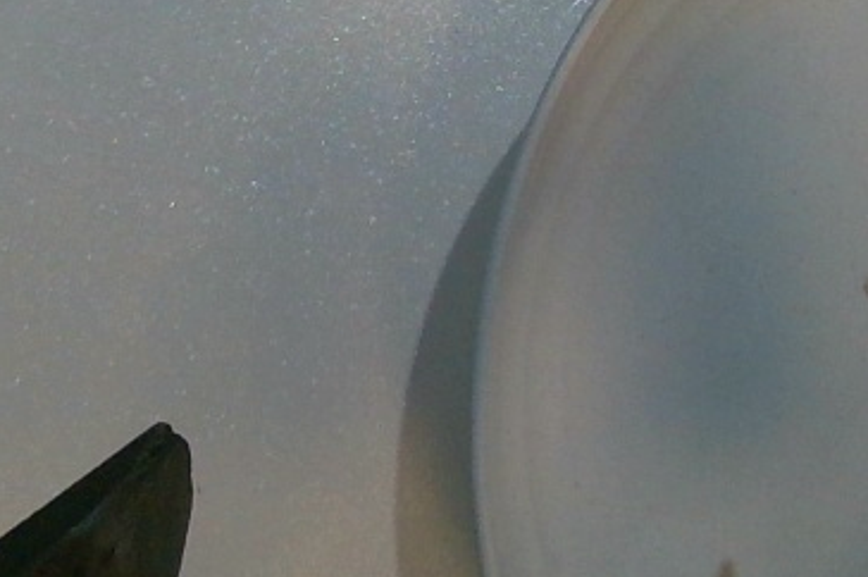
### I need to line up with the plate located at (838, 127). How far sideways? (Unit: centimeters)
My estimate is 4.7 centimeters right.

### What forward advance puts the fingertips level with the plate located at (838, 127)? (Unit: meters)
0.067 meters.

